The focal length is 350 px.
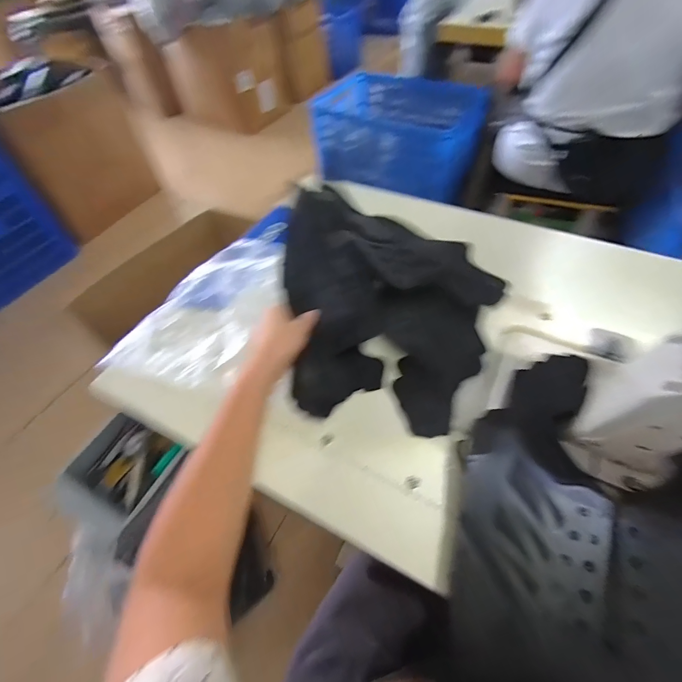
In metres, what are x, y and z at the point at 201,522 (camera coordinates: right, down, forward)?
(-0.108, 0.140, 0.272)

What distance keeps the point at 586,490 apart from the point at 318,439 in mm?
256

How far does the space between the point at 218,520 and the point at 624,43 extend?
3.701 ft

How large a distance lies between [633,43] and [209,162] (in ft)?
7.14

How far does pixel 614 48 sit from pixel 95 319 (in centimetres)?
136.6

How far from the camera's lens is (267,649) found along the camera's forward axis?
867 mm

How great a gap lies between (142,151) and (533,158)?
218.4 cm

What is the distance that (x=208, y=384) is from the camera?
1.446ft

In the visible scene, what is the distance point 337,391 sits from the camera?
0.41 m

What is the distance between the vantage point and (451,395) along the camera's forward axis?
400mm

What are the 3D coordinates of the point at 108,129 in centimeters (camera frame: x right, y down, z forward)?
(-127.8, -116.2, 193.4)

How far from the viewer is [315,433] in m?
0.39

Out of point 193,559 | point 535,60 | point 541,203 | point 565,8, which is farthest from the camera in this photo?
point 541,203

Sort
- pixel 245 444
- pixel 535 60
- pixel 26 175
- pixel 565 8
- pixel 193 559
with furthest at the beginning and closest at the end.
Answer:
pixel 26 175
pixel 535 60
pixel 565 8
pixel 245 444
pixel 193 559

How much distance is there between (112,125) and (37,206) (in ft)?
2.00

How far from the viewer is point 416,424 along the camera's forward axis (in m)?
0.39

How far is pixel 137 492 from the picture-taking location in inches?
17.28

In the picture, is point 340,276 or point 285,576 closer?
point 340,276

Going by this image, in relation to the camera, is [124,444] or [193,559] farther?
[124,444]

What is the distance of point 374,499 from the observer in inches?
13.70

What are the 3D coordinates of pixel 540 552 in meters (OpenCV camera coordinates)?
(0.165, 0.176, 0.292)

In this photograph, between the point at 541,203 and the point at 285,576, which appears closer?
the point at 285,576

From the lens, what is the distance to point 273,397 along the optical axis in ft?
1.38
